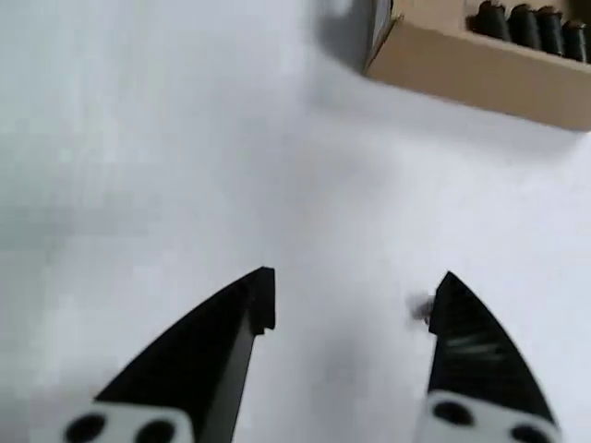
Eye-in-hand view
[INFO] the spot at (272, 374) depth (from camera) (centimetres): 24.5
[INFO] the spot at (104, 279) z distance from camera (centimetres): 24.3
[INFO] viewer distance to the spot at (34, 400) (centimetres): 22.4
